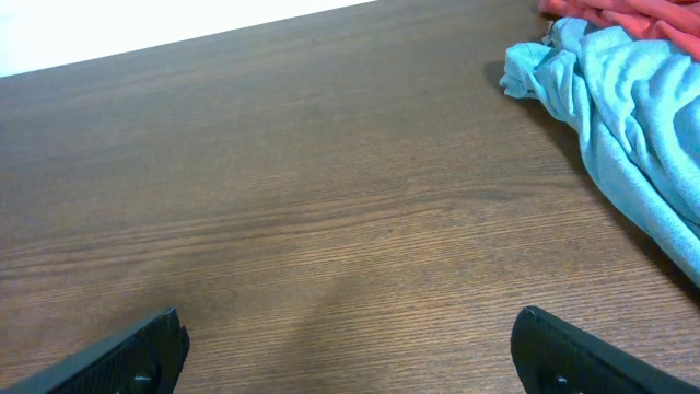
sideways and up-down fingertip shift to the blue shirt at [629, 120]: 200 mm right and 16 mm up.
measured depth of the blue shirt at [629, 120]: 250 mm.
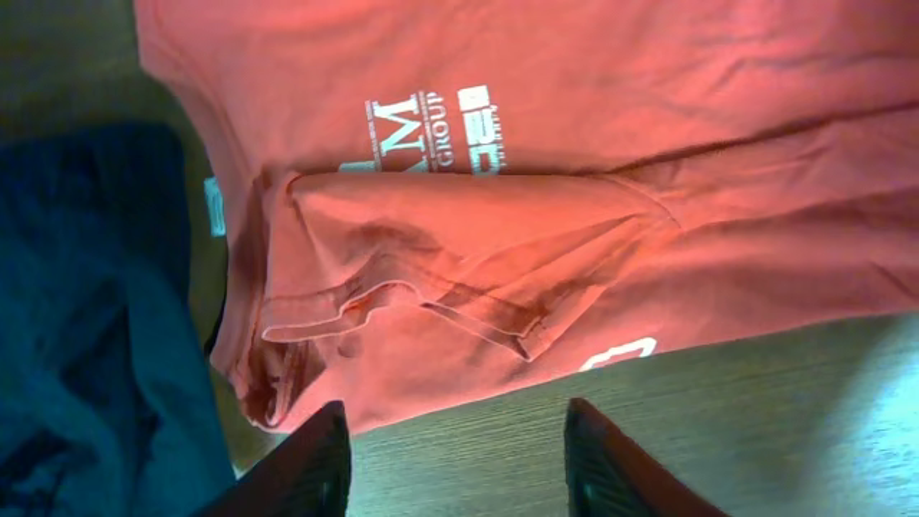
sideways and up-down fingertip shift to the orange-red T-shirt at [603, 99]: 74 mm right and 41 mm up.
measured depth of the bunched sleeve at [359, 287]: 229 mm.
